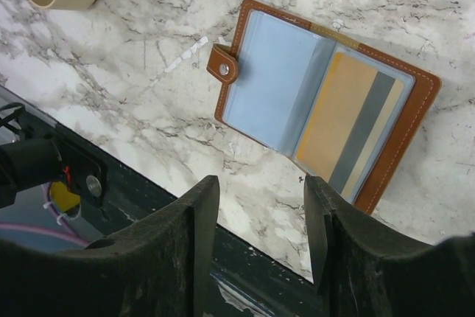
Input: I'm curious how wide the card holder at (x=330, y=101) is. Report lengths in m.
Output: My estimate is 0.098 m.
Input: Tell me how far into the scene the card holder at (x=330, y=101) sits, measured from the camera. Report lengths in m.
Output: Depth: 0.218 m.
